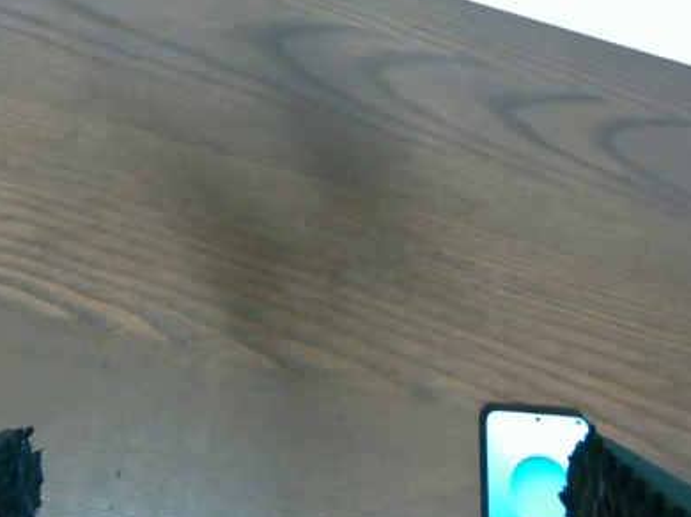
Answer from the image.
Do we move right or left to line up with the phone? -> right
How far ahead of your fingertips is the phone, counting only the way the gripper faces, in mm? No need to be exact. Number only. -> 218
